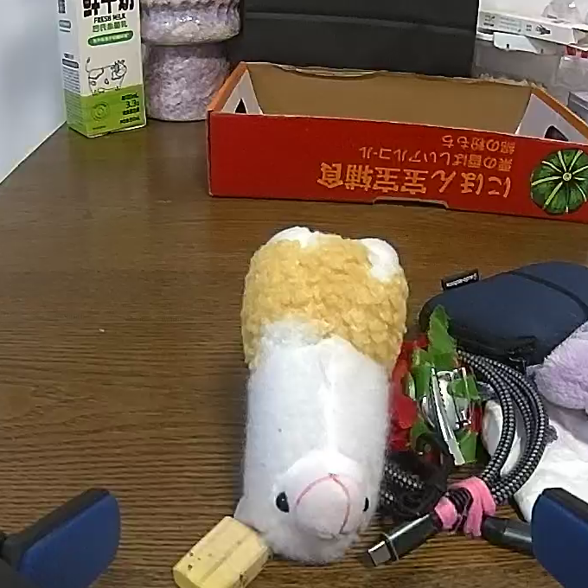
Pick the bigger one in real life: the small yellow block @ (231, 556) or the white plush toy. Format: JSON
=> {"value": "white plush toy"}
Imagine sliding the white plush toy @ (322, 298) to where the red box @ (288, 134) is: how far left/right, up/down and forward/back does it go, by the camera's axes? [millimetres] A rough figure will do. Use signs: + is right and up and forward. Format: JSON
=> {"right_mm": -27, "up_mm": 139, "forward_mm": 257}
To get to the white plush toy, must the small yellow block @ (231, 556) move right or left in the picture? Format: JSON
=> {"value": "right"}
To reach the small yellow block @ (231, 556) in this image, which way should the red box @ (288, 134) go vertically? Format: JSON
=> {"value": "down"}
